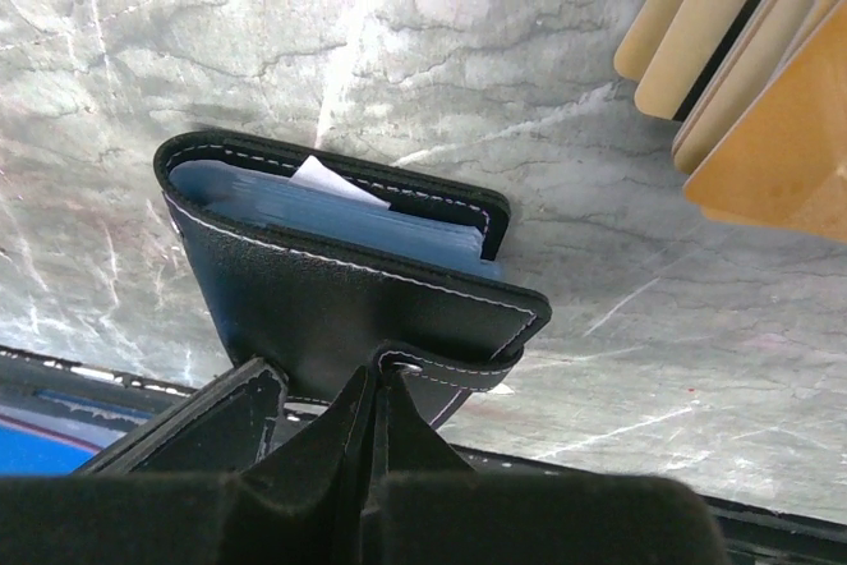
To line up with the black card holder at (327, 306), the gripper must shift left.
